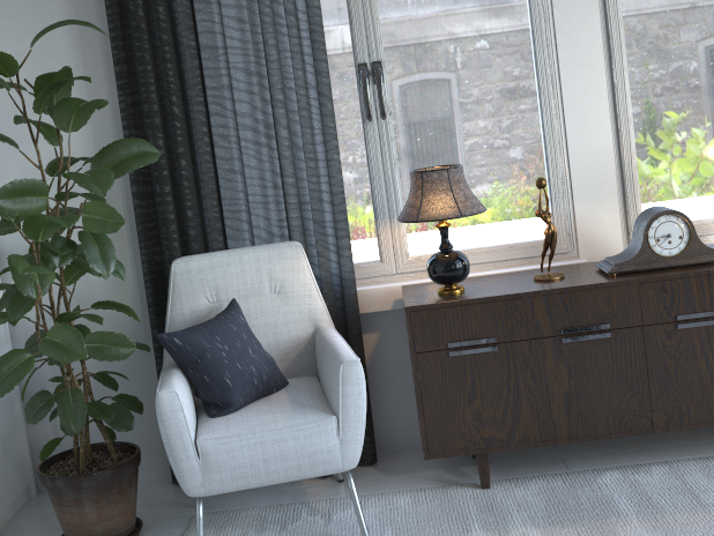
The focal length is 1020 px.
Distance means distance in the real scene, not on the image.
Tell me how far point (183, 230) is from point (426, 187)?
88 cm

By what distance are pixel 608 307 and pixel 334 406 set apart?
879 mm

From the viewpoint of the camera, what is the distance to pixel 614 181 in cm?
352

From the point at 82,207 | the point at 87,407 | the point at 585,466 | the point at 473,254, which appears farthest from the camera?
the point at 473,254

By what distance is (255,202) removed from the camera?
11.2 feet

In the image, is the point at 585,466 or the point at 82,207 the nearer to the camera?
the point at 82,207

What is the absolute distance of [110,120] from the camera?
11.5 feet

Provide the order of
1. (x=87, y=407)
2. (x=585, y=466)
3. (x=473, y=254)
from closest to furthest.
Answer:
1. (x=87, y=407)
2. (x=585, y=466)
3. (x=473, y=254)

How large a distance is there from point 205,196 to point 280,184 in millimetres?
260

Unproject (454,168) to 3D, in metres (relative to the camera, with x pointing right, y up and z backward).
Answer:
(0.30, 0.30, -3.11)

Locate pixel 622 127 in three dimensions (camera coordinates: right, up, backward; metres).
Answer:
(0.90, 0.48, -3.49)

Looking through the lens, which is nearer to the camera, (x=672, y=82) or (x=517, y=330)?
(x=517, y=330)

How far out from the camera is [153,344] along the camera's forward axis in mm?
3540

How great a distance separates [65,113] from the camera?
2806mm

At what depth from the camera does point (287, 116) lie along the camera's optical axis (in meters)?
3.35

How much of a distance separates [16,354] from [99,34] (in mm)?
1212

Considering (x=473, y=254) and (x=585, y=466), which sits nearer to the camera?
(x=585, y=466)

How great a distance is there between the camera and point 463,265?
3.17 m

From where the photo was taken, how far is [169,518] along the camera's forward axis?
3319 mm

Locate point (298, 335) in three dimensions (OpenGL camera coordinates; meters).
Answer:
(-0.19, -0.22, -3.34)

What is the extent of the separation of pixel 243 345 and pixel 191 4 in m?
1.16

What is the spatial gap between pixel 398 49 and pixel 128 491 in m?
1.69

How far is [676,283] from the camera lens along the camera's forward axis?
307cm
